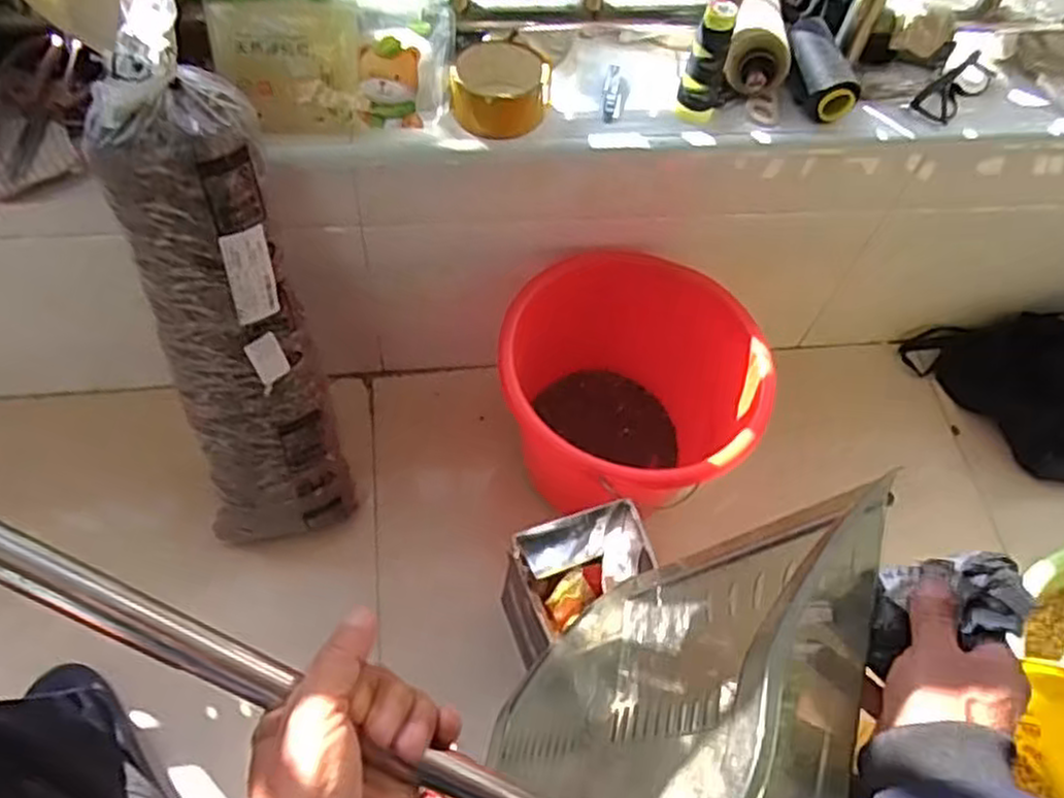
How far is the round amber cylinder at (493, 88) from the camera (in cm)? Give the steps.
Edges: (448, 85), (551, 85)
Actual size ≈ 9.9 cm
Size in pixels = 551 − 448 = 103 px
Focal length ≈ 750 px
Distance = focal length × actual size / size in pixels = 750 × 9.9 / 103 = 72.1 cm
